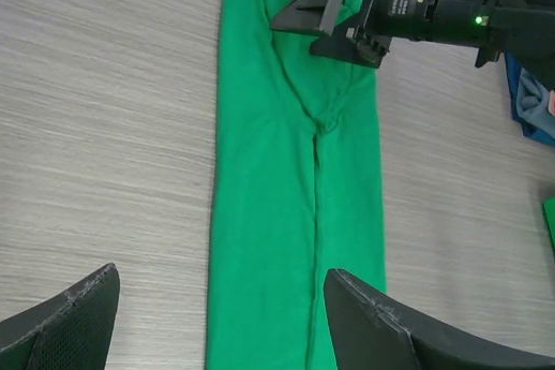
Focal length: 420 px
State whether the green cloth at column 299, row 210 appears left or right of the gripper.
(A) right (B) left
A
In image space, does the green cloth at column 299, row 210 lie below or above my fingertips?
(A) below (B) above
B
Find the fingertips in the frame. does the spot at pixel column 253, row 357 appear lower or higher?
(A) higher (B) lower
B
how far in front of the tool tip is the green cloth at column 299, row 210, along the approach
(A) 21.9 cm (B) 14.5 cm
A
